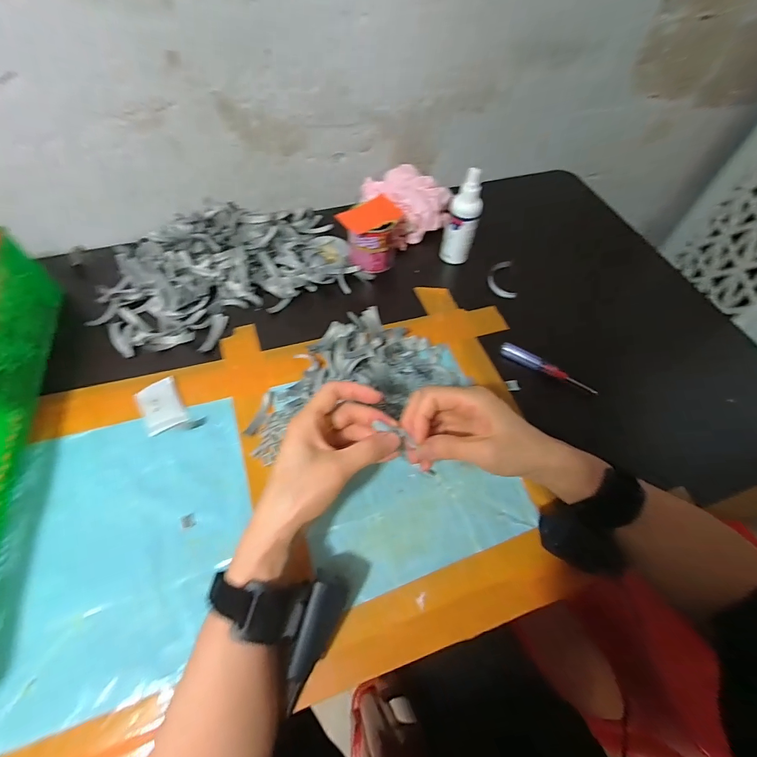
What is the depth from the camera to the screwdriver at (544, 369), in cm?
45.6
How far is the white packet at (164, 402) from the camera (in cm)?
41.9
